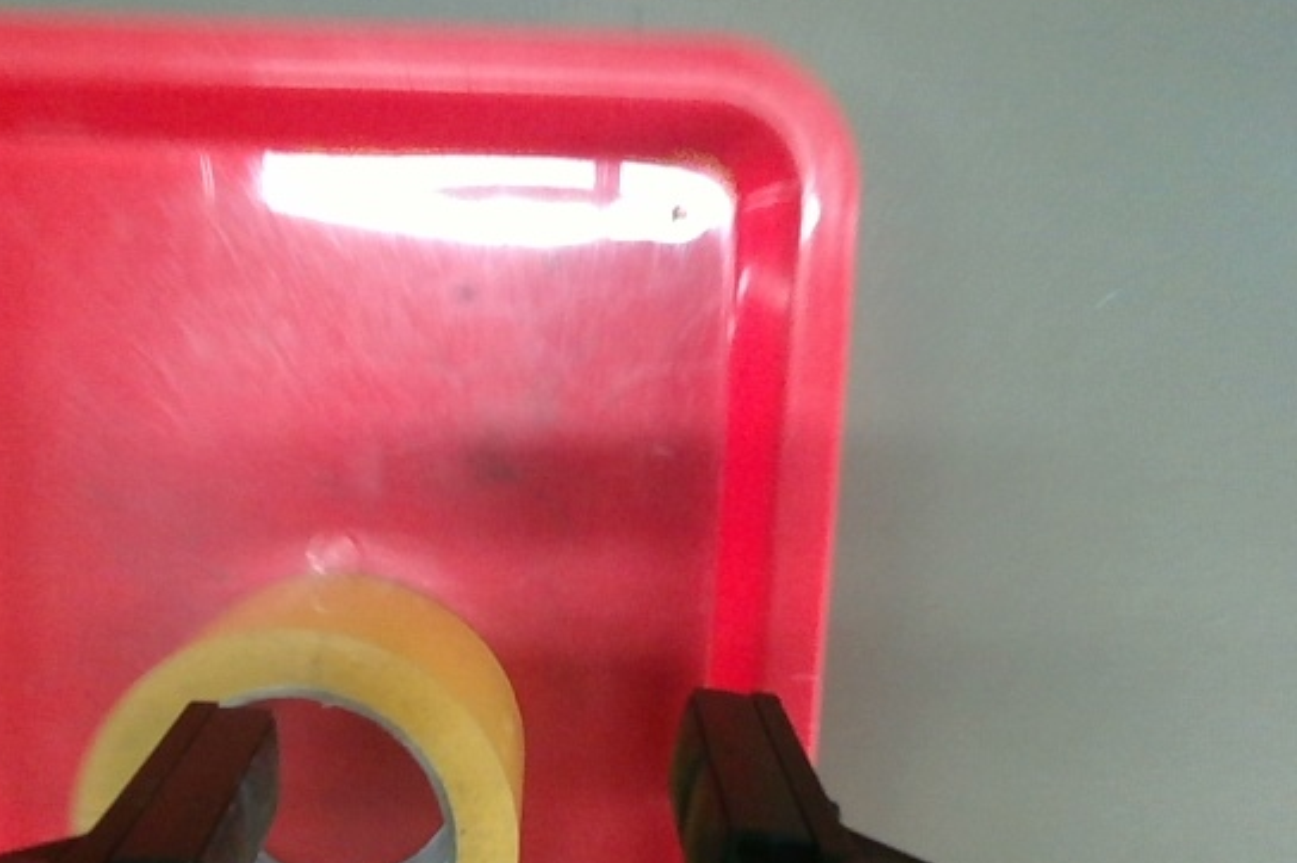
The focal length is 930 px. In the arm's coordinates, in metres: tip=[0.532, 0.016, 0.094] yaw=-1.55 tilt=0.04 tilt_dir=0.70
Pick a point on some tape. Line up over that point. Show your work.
Tape: at (368, 647)
Spot straight below the gripper: (508, 607)
Offset right in the image ≈ -0.027 m
Offset up in the image ≈ 0.009 m, after correcting for the viewing angle (in raw pixels, the point is below the landing spot)
Image right, in the arm's axes = (cos(yaw), sin(yaw)) = (cos(-1.55), sin(-1.55)) = (0.021, -1.000)
Image up, in the arm's axes = (-sin(yaw), cos(yaw)) = (1.000, 0.021)
Move = offset right × image right + offset up × image up = -0.027 × (0.021, -1.000) + 0.009 × (1.000, 0.021) = (0.008, 0.027) m
New position = tip + move = (0.532, 0.016) + (0.008, 0.027) = (0.540, 0.043) m
Distance to move = √(0.008² + 0.027²) = 0.028 m
Already lined up (within 0.02 m)? 0.028 ≥ 0.02, so no
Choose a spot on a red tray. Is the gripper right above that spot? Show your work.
Red tray: at (182, 315)
Spot straight below the gripper: (508, 607)
Offset right in the image ≈ -0.089 m
Offset up in the image ≈ 0.083 m
Image right, in the arm's axes = (cos(yaw), sin(yaw)) = (cos(-1.55), sin(-1.55)) = (0.021, -1.000)
Image up, in the arm's axes = (-sin(yaw), cos(yaw)) = (1.000, 0.021)
Move = offset right × image right + offset up × image up = -0.089 × (0.021, -1.000) + 0.083 × (1.000, 0.021) = (0.081, 0.091) m
New position = tip + move = (0.532, 0.016) + (0.081, 0.091) = (0.613, 0.107) m
Distance to move = √(0.081² + 0.091²) = 0.122 m
Lined up (within 0.02 m)? 0.122 ≥ 0.02, so no
